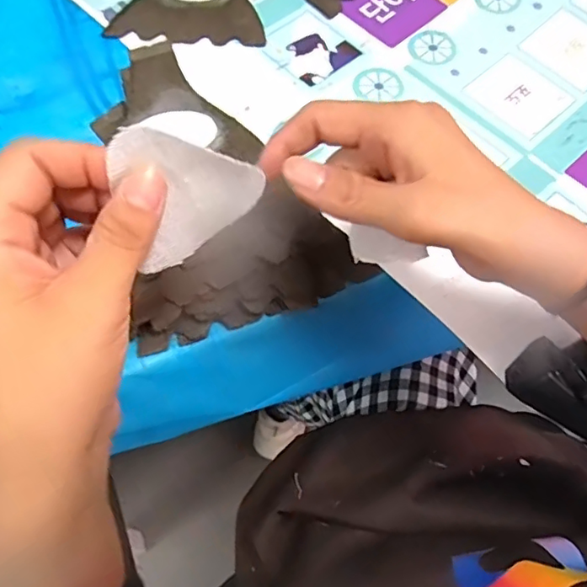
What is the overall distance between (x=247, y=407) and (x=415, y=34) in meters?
0.336

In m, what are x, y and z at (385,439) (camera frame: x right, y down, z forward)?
(0.080, 0.126, 0.455)

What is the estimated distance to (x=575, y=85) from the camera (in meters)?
0.416

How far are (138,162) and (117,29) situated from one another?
0.997 feet

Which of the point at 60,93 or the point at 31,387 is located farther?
the point at 60,93

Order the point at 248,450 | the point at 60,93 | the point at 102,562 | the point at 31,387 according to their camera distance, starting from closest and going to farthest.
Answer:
1. the point at 31,387
2. the point at 102,562
3. the point at 60,93
4. the point at 248,450

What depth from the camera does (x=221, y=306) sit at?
320 mm

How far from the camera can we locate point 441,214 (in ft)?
0.714

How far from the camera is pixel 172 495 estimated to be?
1035mm

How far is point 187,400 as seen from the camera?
13.58 inches

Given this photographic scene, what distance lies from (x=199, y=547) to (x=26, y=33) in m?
0.906

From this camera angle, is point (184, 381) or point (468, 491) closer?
point (184, 381)

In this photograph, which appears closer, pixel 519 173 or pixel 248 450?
pixel 519 173

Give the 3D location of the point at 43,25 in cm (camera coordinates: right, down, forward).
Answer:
(-20.2, -21.8, 46.7)

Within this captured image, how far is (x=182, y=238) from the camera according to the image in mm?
236

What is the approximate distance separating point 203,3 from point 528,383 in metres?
0.412

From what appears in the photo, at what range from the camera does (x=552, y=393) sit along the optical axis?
265mm

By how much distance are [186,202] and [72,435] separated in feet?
0.330

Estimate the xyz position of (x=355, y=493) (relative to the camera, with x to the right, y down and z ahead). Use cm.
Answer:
(5.3, 17.0, 44.7)

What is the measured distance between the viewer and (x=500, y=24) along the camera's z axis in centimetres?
45.3

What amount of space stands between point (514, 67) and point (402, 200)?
0.957 feet

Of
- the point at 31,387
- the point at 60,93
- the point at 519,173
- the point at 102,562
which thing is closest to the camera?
the point at 31,387

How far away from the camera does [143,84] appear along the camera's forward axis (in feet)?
1.097
